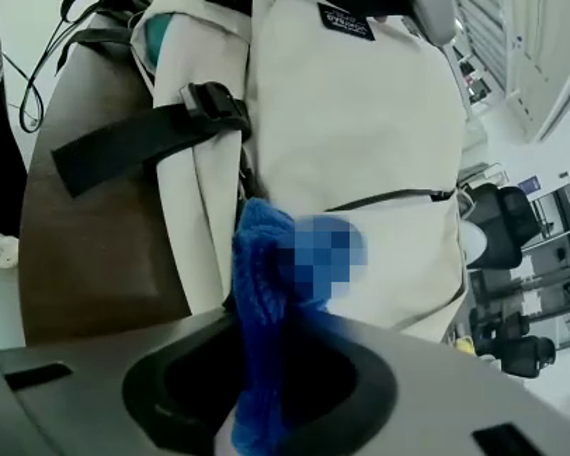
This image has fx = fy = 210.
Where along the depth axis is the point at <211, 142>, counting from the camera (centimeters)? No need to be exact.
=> I'd say 12 centimeters.
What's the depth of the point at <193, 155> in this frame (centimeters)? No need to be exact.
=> Roughly 11 centimeters from the viewpoint.
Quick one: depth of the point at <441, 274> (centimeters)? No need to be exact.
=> I'd say 21 centimeters.
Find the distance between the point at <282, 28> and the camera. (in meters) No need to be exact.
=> Its depth is about 0.11 meters.
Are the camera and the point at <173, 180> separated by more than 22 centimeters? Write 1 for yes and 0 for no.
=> 0
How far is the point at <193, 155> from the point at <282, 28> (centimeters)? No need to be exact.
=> My estimate is 11 centimeters.
